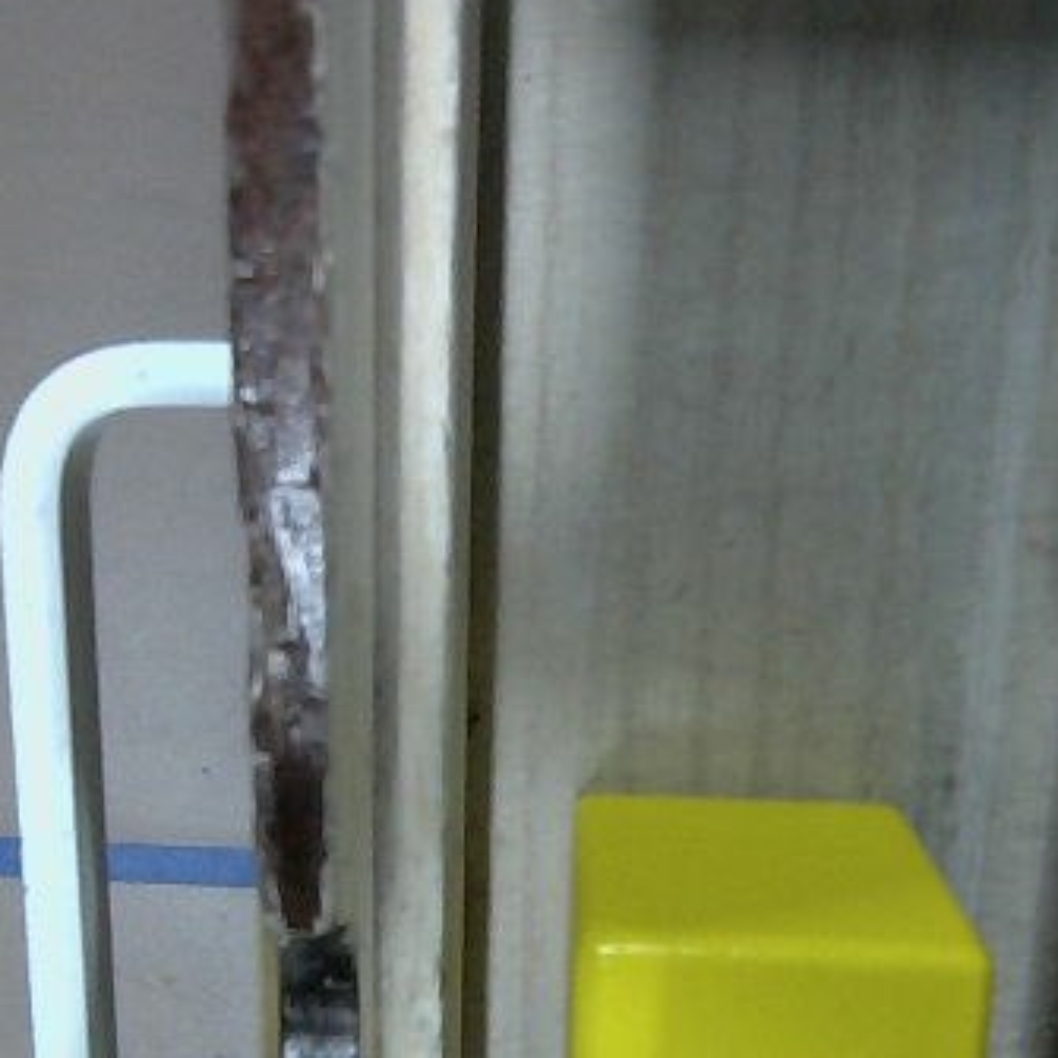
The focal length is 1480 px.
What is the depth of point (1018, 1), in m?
0.188
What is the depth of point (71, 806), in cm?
17.9
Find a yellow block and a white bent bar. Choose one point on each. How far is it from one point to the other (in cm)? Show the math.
Yellow block: pixel (778, 961), depth: about 17.1 cm
White bent bar: pixel (127, 377), depth: about 16.5 cm
Offset in the image plane: about 9.9 cm
Depth offset = 17.1 - 16.5 = 0.6 cm
Total distance = sqrt(offset in the image plane^2 + depth offset^2) = sqrt(9.9^2 + 0.6^2) = 9.9 cm
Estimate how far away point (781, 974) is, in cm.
17.1
